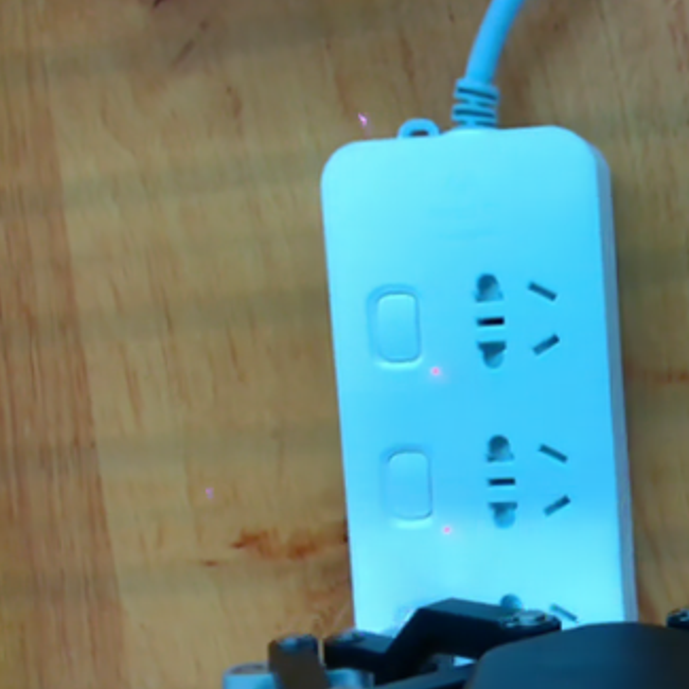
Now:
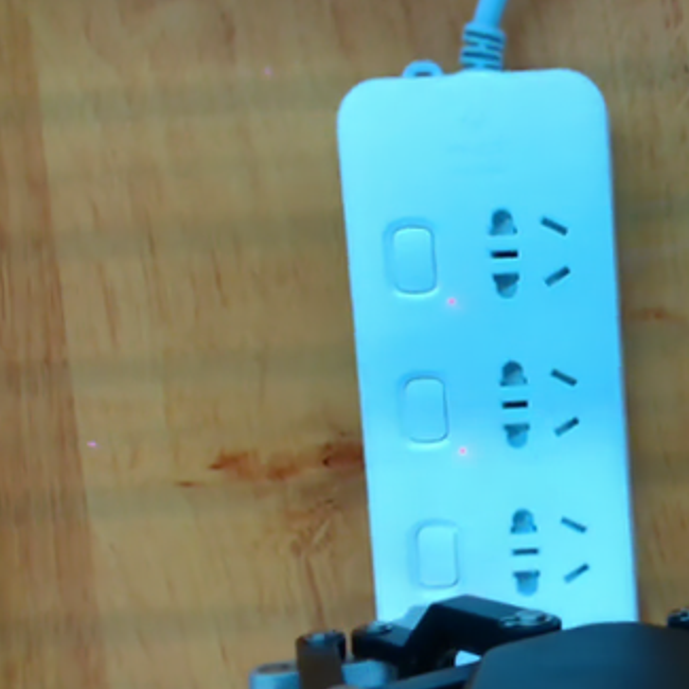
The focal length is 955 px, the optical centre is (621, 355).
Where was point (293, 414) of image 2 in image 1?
[311, 491]
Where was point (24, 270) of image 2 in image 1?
[53, 353]
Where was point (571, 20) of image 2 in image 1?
[576, 68]
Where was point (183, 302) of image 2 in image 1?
[201, 379]
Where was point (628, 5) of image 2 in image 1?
[636, 48]
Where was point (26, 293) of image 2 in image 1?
[55, 376]
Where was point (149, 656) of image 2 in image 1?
out of view
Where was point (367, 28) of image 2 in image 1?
[370, 92]
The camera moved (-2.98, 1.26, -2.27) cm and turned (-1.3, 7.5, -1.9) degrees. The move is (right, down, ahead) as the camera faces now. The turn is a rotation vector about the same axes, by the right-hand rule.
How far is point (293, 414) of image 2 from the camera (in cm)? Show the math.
Match in image 1: (311, 491)
Lens distortion: small
Corrected for the turn = (311, 491) rotated by (1.3, -7.5, 1.9) degrees = (163, 463)
Parallax in x = 163 - 293 = -130 px
Pixels from centre = 163 - 621 = -458 px
Depth = (focal length * move right - pixels from centre * move ahead) / parallax = (955 * (-2.98) - (-458) * (-2.27)) / (-130) = (-2845.9 - 1039.66) / (-130) = -3885.56 / (-130) = 29.9 cm
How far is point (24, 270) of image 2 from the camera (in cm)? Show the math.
Match in image 1: (53, 353)
Lens distortion: small
Corrected for the turn = (53, 353) rotated by (1.3, -7.5, 1.9) degrees = (-131, 307)
Parallax in x = -131 - 24 = -155 px
Pixels from centre = -131 - 621 = -752 px
Depth = (focal length * move right - pixels from centre * move ahead) / parallax = (955 * (-2.98) - (-752) * (-2.27)) / (-155) = (-2845.9 - 1707.04) / (-155) = -4552.94 / (-155) = 29.4 cm
